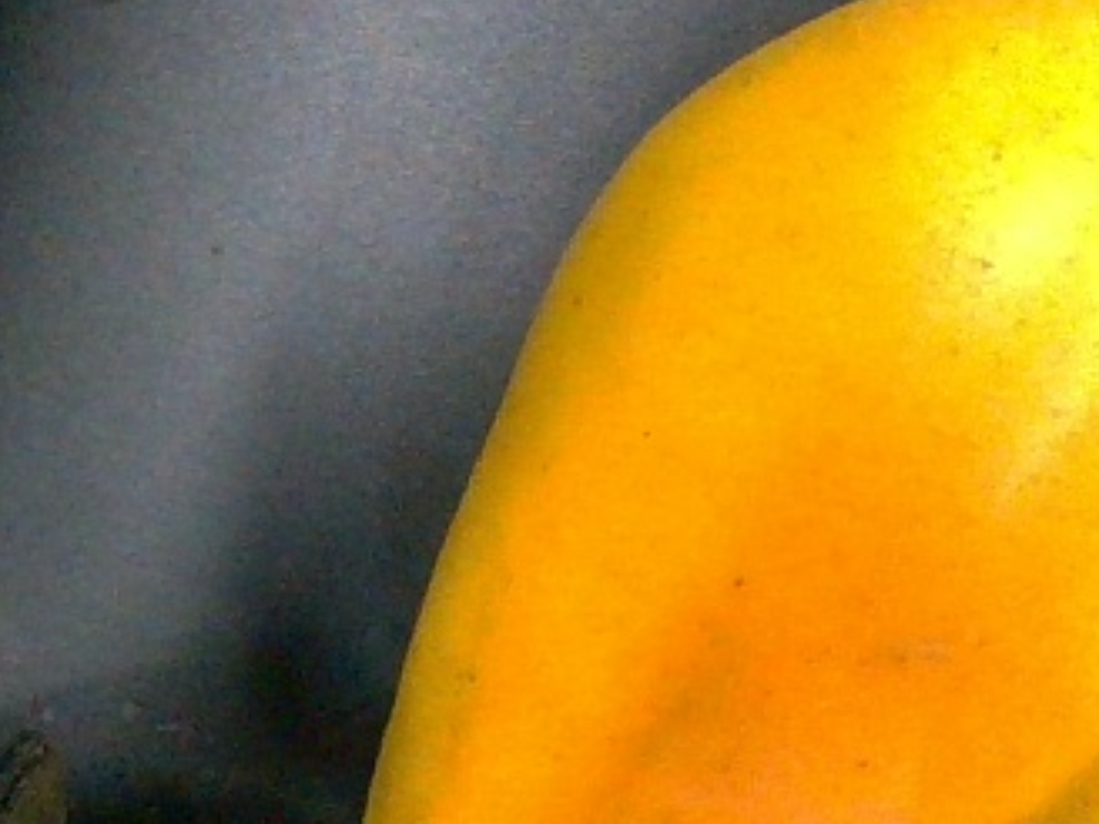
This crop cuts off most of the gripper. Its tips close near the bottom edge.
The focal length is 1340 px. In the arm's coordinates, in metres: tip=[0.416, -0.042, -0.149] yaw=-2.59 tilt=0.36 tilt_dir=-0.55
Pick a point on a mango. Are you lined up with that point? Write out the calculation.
Mango: at (866, 544)
Spot straight below the gripper: (605, 788)
Offset right in the image: about 0.018 m
Offset up in the image: about 0.020 m
Image right, in the arm's axes = (cos(yaw), sin(yaw)) = (cos(-2.59), sin(-2.59)) = (-0.852, -0.524)
Image up, in the arm's axes = (-sin(yaw), cos(yaw)) = (0.524, -0.852)
Move = offset right * image right + offset up * image up = 0.018 * (-0.852, -0.524) + 0.020 * (0.524, -0.852) = (-0.005, -0.026) m
Goal = tip + move = (0.416, -0.042) + (-0.005, -0.026) = (0.411, -0.068) m
Distance to move = sqrt((-0.005)^2 + (-0.026)^2) = 0.026 m
Lined up (within 0.02 m)? 0.026 >= 0.02, so no
